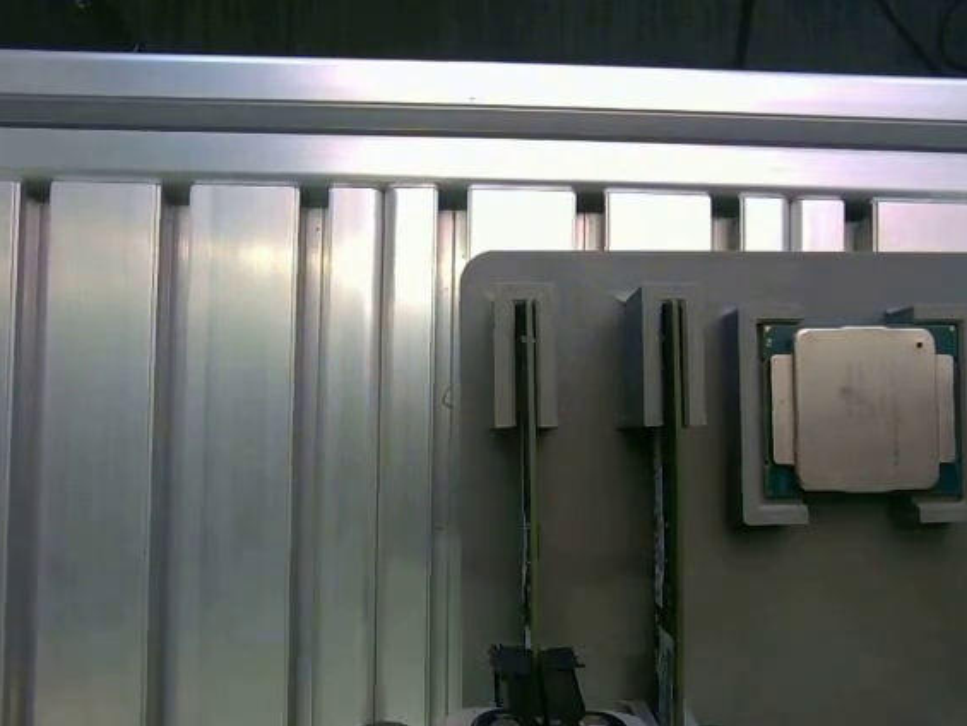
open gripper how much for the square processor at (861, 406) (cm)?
3.9 cm
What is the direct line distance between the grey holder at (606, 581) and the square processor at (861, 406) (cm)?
8.1 cm
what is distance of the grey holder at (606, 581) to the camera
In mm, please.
183 mm
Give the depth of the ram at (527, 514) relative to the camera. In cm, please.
17.3 cm
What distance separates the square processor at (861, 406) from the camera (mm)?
173 mm
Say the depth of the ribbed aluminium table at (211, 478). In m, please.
0.191 m
